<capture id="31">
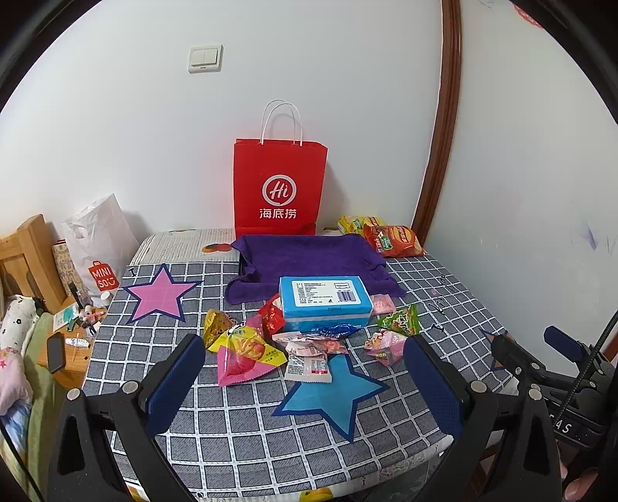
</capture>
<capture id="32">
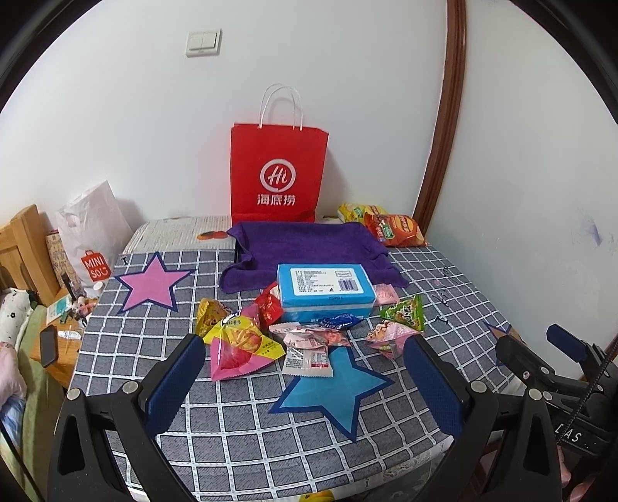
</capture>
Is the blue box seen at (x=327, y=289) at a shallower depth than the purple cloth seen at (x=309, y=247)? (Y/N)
Y
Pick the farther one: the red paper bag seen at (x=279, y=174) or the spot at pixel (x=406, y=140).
I think the spot at pixel (x=406, y=140).
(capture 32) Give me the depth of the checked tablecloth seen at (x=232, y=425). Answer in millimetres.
224 millimeters or so.
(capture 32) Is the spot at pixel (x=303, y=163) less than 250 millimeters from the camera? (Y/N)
N
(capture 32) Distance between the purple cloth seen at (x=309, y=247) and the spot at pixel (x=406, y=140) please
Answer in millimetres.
Looks like 514 millimeters.
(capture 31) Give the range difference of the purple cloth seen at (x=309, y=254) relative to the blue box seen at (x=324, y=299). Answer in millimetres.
214 millimeters farther.
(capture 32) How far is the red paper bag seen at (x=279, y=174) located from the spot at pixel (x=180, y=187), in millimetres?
Best guess: 300 millimeters.
